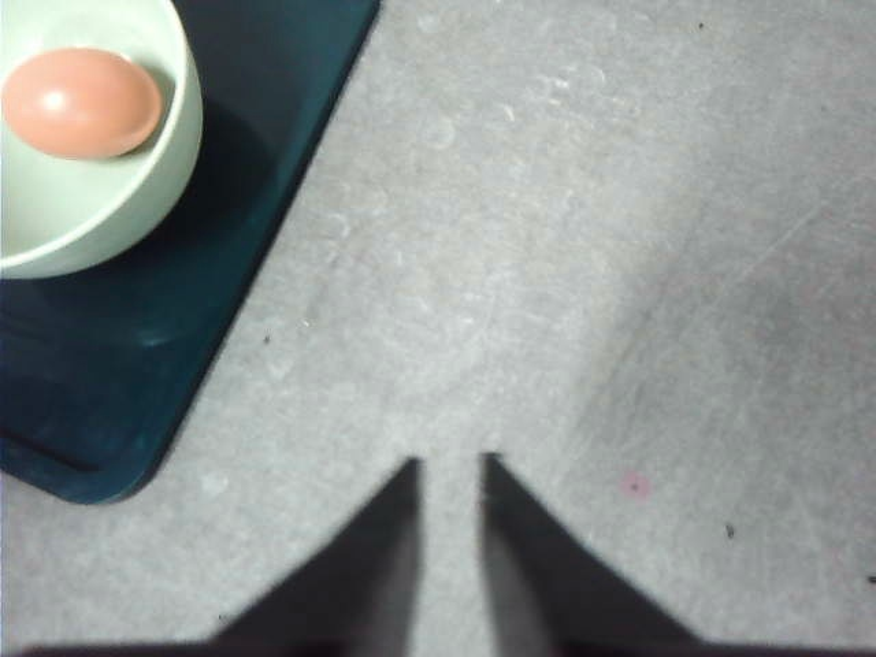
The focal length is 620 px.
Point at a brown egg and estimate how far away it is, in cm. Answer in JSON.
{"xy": [84, 103], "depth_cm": 23.3}
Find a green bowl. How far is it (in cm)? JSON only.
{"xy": [74, 212], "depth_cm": 26.1}
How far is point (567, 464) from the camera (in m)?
0.241
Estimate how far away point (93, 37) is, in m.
0.260
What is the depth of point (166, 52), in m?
0.249
